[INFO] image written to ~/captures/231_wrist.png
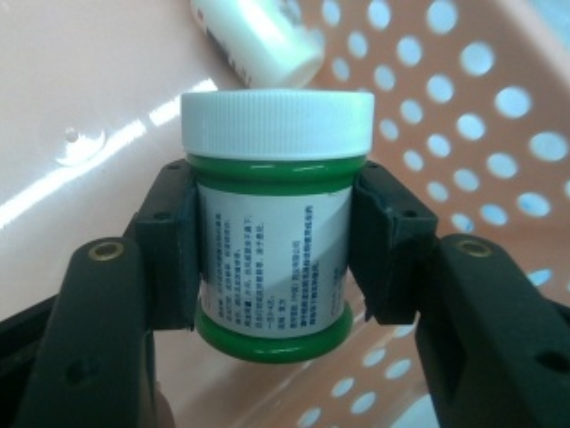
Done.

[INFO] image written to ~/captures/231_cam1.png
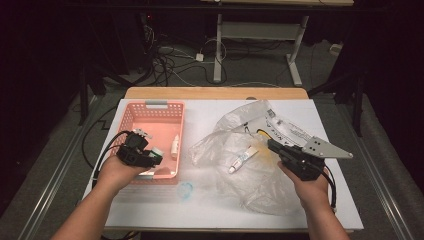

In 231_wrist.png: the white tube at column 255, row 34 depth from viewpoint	13.9 cm
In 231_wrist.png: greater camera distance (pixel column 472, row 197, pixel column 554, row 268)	pixel column 472, row 197
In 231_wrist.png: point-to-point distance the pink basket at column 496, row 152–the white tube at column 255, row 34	8.9 cm
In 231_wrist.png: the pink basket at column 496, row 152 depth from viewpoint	12.2 cm
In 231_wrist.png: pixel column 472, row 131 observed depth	12.4 cm
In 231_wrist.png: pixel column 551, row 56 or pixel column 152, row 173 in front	pixel column 551, row 56
